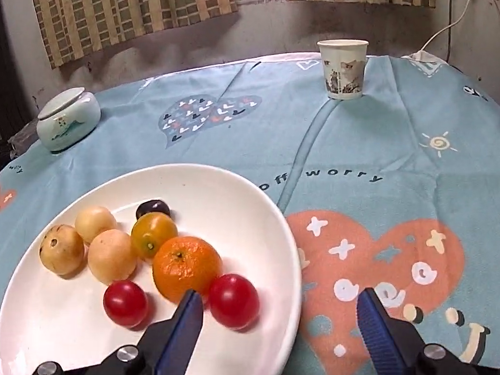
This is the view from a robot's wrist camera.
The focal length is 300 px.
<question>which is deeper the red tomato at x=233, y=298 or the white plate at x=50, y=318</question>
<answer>white plate</answer>
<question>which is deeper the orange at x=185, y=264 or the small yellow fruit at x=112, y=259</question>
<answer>small yellow fruit</answer>
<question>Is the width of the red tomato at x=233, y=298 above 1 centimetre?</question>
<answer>Yes.</answer>
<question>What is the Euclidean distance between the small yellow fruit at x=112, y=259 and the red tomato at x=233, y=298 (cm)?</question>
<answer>10.6</answer>
